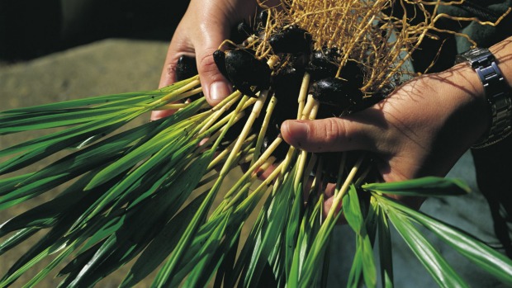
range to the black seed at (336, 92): 20.7 inches
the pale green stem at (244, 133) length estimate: 2.7 inches
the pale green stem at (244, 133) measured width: 0.2 inches
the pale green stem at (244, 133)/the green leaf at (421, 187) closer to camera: The green leaf
